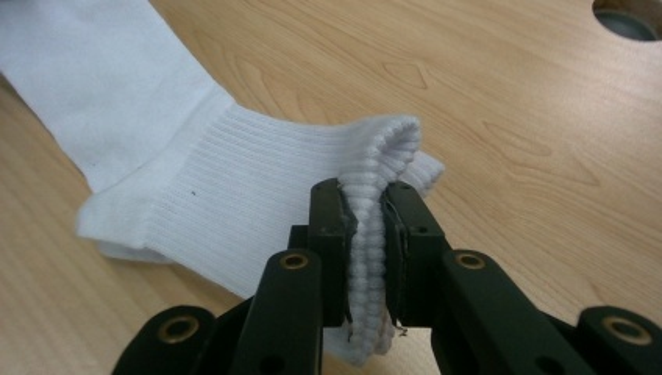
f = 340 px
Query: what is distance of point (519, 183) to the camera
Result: Along the camera's viewing axis, point (519, 183) is 16.9 cm out.
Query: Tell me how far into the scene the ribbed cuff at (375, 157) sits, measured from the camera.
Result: In this image, the depth of the ribbed cuff at (375, 157) is roughly 10.1 cm.
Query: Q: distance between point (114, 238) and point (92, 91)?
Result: The straight-line distance between point (114, 238) and point (92, 91) is 10.0 cm.
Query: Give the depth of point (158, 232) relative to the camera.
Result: Along the camera's viewing axis, point (158, 232) is 13.5 cm out.
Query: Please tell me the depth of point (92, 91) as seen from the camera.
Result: From the viewpoint of this photo, point (92, 91) is 18.6 cm away.
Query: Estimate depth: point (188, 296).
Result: Relative to the camera, point (188, 296) sits at a depth of 15.2 cm.
